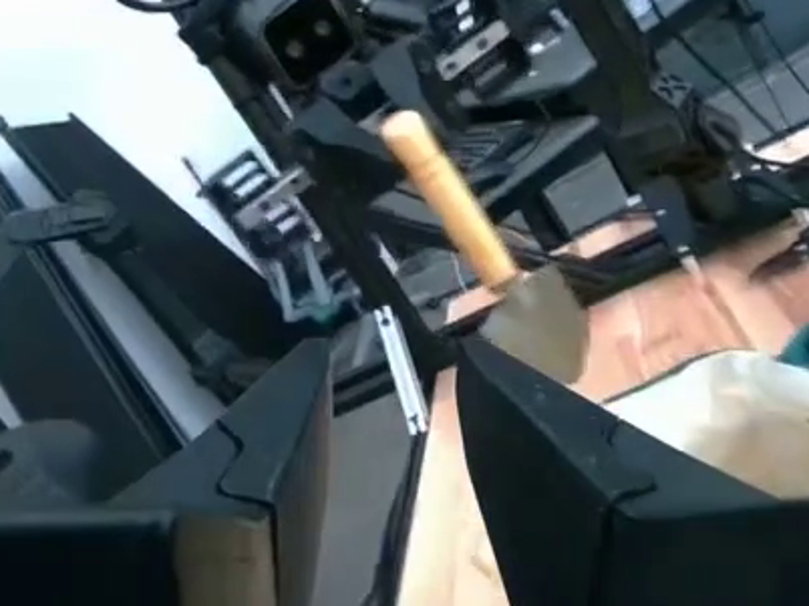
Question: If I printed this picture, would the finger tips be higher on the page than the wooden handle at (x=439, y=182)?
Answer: No.

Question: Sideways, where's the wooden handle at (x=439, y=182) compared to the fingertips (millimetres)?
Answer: Approximately 31mm to the right.

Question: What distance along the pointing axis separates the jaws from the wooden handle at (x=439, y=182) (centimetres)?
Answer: That'd be 17.7cm.

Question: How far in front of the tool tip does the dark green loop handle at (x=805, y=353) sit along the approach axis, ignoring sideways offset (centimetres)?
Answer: 16.9cm ahead.

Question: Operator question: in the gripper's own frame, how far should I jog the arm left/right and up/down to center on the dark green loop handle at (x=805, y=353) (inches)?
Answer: It's 8.1in to the right and 3.7in down.

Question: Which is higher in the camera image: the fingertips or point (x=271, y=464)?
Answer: In the camera image, the fingertips appear higher than point (x=271, y=464).

